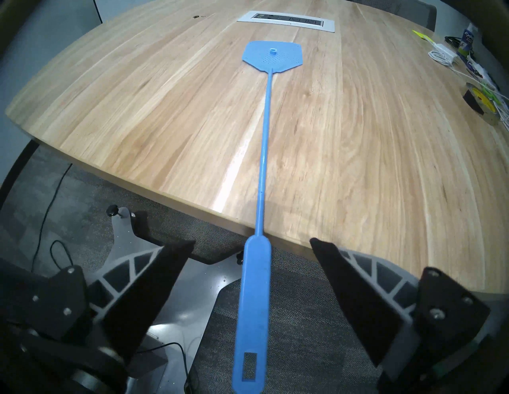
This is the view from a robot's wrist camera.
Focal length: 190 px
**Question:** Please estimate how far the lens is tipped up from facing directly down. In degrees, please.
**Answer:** 29°

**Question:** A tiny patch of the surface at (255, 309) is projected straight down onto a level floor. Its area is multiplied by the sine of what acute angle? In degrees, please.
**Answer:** 89°

